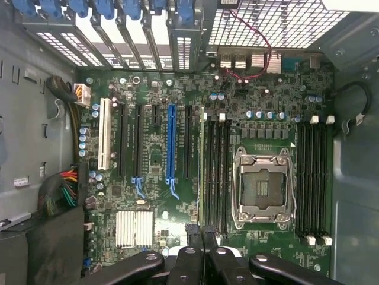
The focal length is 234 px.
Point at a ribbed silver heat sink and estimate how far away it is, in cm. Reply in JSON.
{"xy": [135, 229], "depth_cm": 28.4}
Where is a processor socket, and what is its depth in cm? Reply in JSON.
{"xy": [261, 186], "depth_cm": 29.6}
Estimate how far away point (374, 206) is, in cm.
23.9
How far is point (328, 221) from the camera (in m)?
0.298
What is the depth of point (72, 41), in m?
0.218
